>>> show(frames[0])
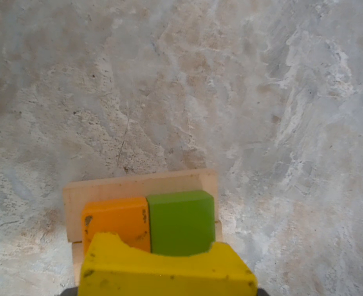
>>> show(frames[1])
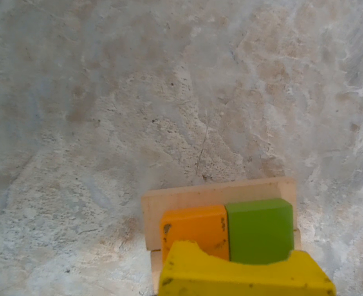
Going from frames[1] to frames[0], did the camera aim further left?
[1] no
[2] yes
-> [1] no
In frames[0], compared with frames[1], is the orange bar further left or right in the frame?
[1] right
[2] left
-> [2] left
